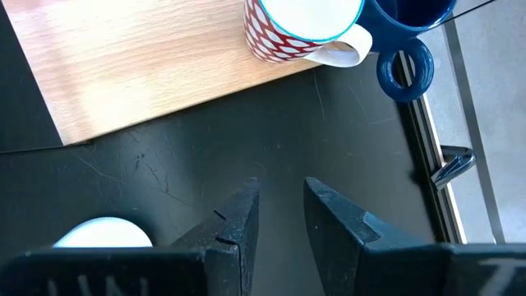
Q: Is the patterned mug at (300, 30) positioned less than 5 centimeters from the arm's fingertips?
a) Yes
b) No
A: b
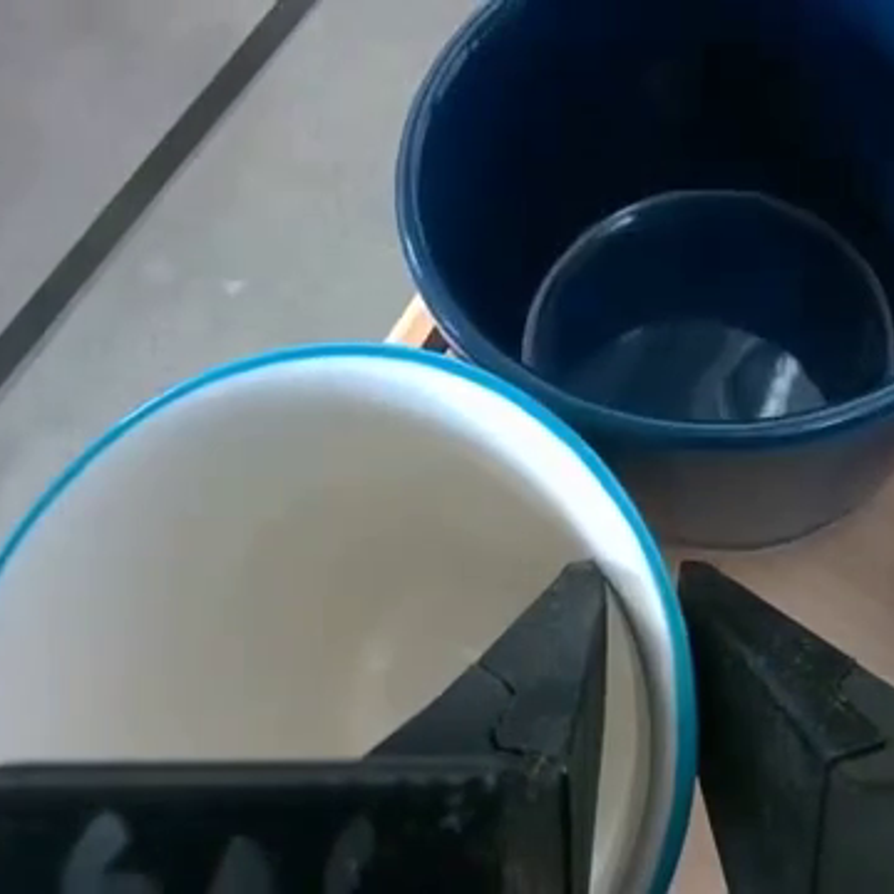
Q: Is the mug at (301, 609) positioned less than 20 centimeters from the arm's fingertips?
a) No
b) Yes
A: b
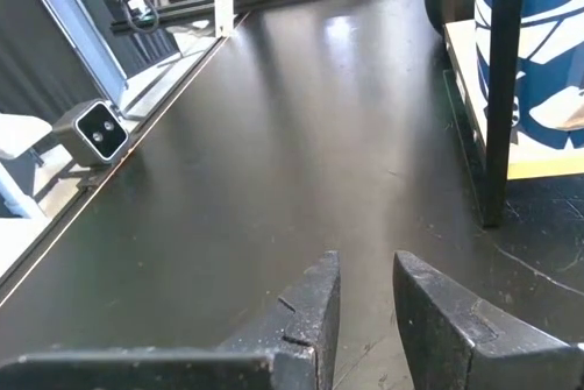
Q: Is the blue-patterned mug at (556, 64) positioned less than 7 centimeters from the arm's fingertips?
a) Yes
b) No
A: b
